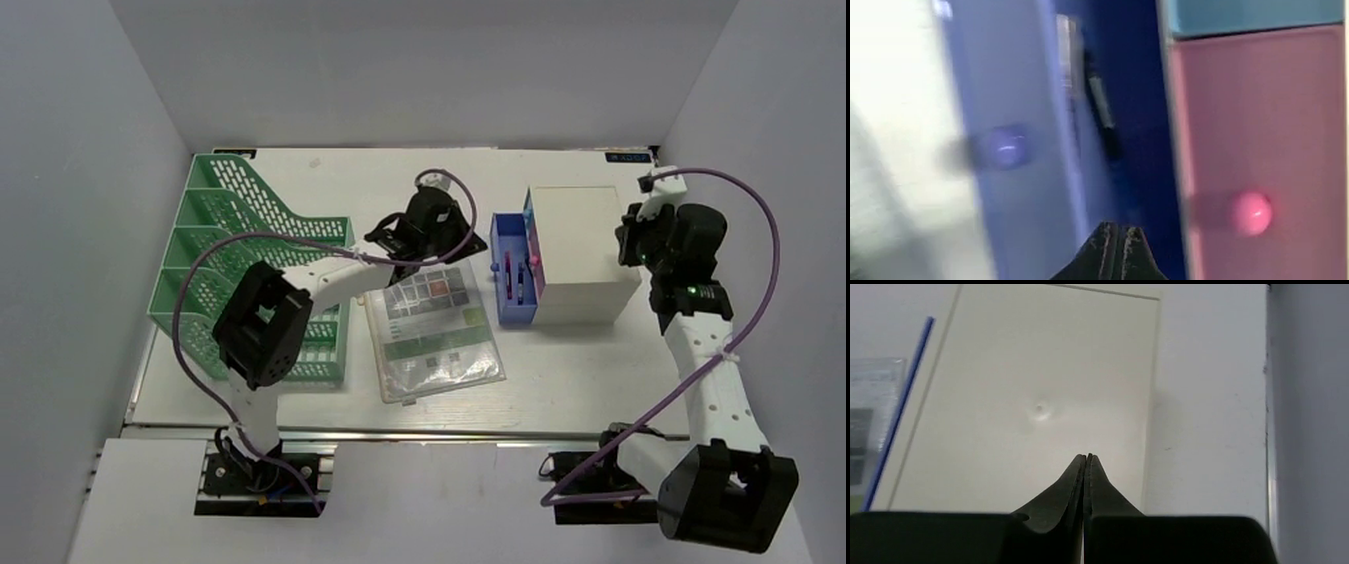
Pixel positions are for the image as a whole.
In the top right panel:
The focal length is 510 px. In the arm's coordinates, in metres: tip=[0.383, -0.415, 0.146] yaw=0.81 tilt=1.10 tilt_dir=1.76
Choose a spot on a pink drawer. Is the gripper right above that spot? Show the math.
Pink drawer: pixel (1276, 138)
Where the gripper would land: (926, 203)
Offset right in the picture: about 0.071 m
Offset up in the picture: about 0.030 m
Picture right, in the arm's axes = (cos(yaw), sin(yaw)) = (cos(0.81), sin(0.81)) = (0.689, 0.724)
Picture up, in the arm's axes = (-sin(yaw), cos(yaw)) = (-0.724, 0.689)
Move = offset right * picture right + offset up * picture up = 0.071 * (0.689, 0.724) + 0.030 * (-0.724, 0.689) = (0.027, 0.072) m
Goal = tip + move = (0.383, -0.415) + (0.027, 0.072) = (0.410, -0.343) m
Distance to move = sqrt(0.027^2 + 0.072^2) = 0.077 m
Lined up (within 0.02 m)? 0.077 >= 0.02, so no
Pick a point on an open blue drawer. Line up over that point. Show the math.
Open blue drawer: pixel (1111, 36)
Where the gripper would land: (926, 203)
Offset right in the picture: about 0.103 m
Offset up in the picture: about 0.088 m
Picture right, in the arm's axes = (cos(yaw), sin(yaw)) = (cos(0.81), sin(0.81)) = (0.689, 0.724)
Picture up, in the arm's axes = (-sin(yaw), cos(yaw)) = (-0.724, 0.689)
Move = offset right * picture right + offset up * picture up = 0.103 * (0.689, 0.724) + 0.088 * (-0.724, 0.689) = (0.007, 0.135) m
Goal = tip + move = (0.383, -0.415) + (0.007, 0.135) = (0.390, -0.280) m
Distance to move = sqrt(0.007^2 + 0.135^2) = 0.135 m
Lined up to begin with (within 0.02 m)? 0.135 >= 0.02, so no
